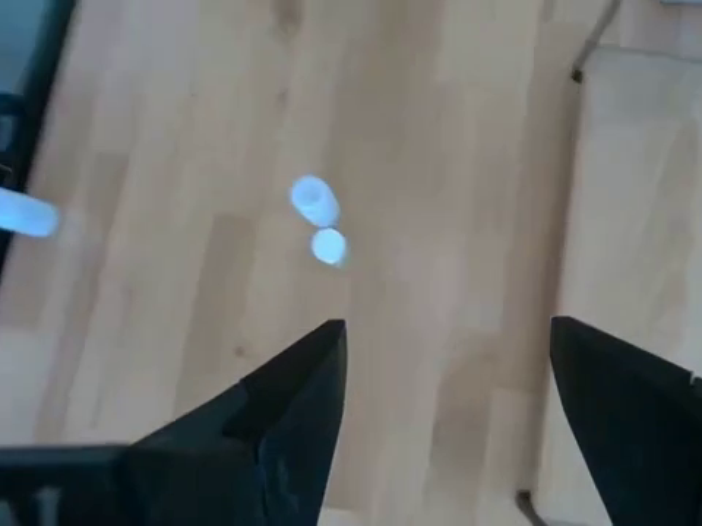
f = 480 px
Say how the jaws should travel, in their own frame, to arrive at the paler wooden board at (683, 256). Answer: Right by 21.7 cm, down by 8.1 cm, forward by 27.1 cm
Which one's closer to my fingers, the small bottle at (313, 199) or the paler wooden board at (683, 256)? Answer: The small bottle
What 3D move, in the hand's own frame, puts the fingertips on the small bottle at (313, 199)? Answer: Left by 8.8 cm, down by 3.6 cm, forward by 28.2 cm
